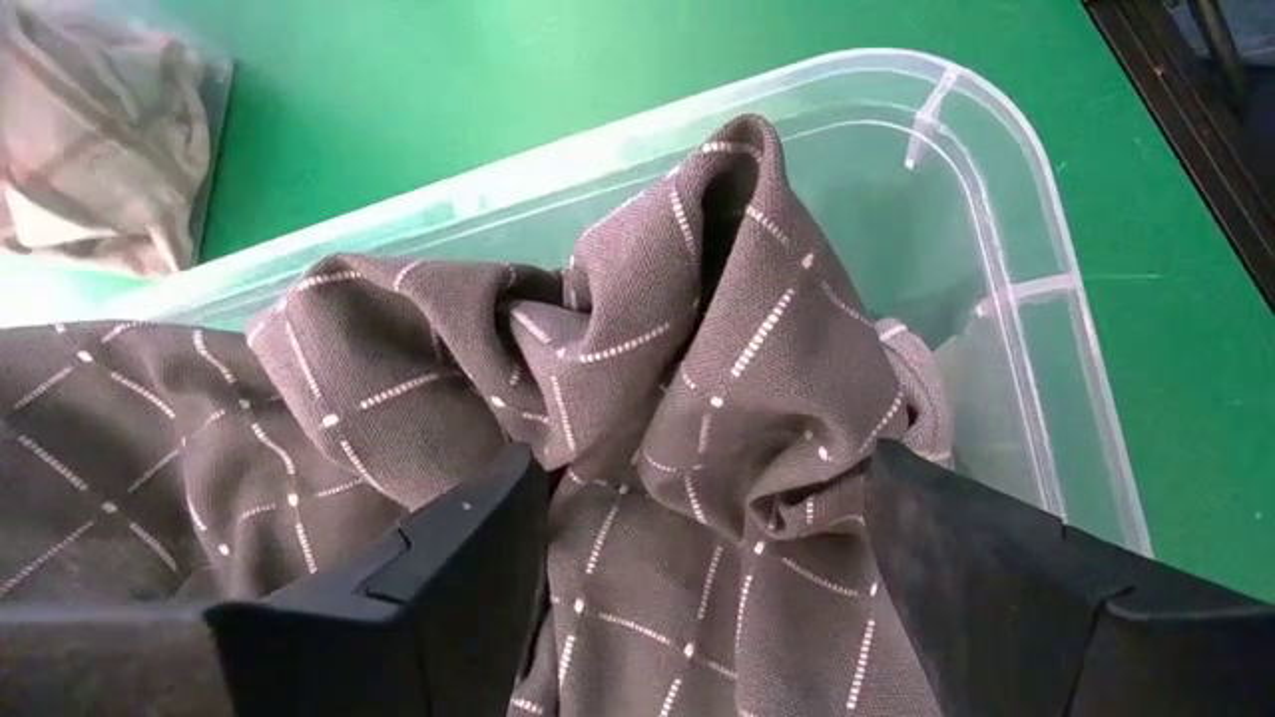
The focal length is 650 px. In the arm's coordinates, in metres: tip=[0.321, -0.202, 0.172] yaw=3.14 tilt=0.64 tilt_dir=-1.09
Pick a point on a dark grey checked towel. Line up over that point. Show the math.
Dark grey checked towel: pixel (658, 379)
Where the gripper would land: (748, 483)
Error right in the picture ≈ -0.014 m
Error up in the picture ≈ 0.022 m
Picture right, in the arm's axes = (cos(yaw), sin(yaw)) = (cos(3.14), sin(3.14)) = (-1.000, 0.002)
Picture up, in the arm's axes = (-sin(yaw), cos(yaw)) = (-0.002, -1.000)
Move = error right × picture right + error up × picture up = -0.014 × (-1.000, 0.002) + 0.022 × (-0.002, -1.000) = (0.014, -0.022) m
Goal = tip + move = (0.321, -0.202) + (0.014, -0.022) = (0.335, -0.224) m
Distance to move = √(0.014² + (-0.022)²) = 0.026 m
Lined up to begin with (within 0.02 m)? 0.026 ≥ 0.02, so no
